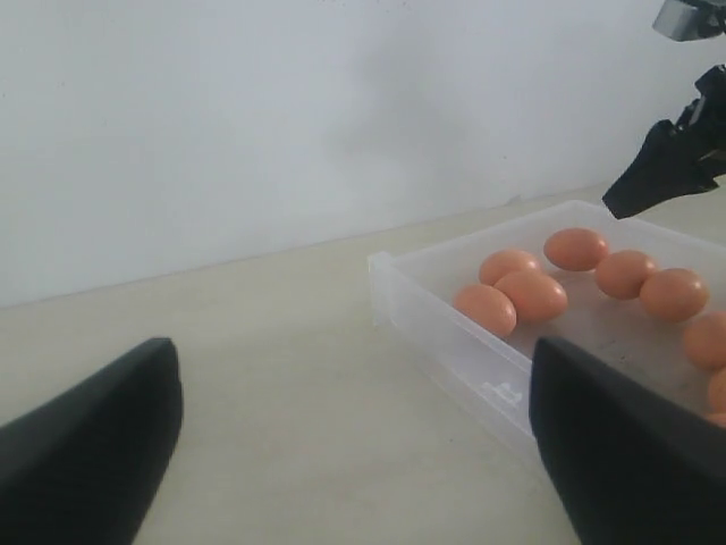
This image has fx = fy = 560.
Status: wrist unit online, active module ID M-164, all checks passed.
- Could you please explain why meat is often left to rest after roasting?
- Resting lets the juices settle back through the meat, so less is lost when it is carved.
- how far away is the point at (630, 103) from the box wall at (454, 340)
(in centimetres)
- 53.3 centimetres
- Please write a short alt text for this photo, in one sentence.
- A gripper's view of a pale tabletop with a white bin of reddish-orange, egg-shaped objects and a dark robotic gripper at the right.
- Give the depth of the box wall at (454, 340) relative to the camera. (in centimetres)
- 39.9 centimetres
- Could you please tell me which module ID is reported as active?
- The active module ID is M-164.
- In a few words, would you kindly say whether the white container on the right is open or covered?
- Open at the top
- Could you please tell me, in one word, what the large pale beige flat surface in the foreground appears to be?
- Table
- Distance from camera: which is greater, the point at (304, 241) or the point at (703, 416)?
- the point at (304, 241)
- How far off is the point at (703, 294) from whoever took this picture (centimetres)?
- 43.5 centimetres
